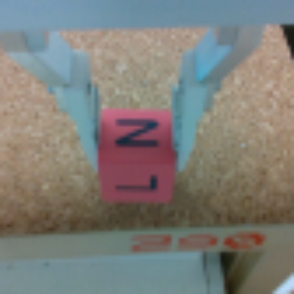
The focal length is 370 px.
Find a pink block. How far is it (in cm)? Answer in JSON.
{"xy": [138, 162], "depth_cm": 18.1}
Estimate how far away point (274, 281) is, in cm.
31.5
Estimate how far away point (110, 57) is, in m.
0.27
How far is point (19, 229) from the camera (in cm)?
19.9
